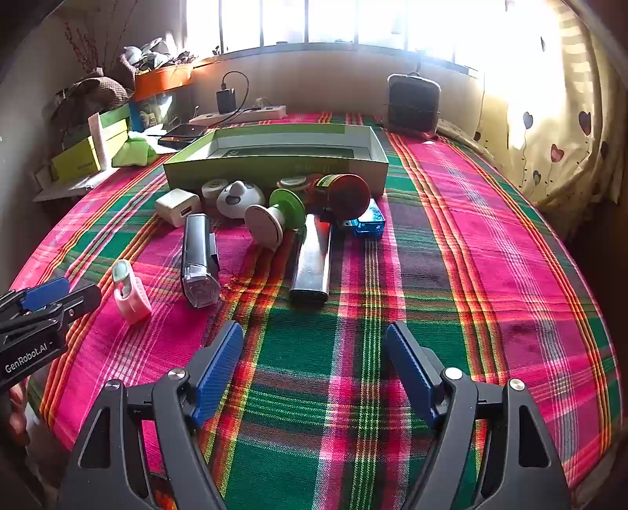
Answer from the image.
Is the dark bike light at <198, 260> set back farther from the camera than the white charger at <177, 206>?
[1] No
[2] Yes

1

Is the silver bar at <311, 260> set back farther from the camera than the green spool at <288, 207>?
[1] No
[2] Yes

1

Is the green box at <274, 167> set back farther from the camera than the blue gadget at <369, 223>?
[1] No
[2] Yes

2

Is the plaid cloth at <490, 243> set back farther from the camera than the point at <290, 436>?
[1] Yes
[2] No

1

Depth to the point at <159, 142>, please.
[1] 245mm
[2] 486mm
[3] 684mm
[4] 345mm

4

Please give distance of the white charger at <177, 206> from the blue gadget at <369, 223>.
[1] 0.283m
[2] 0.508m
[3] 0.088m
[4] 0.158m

4

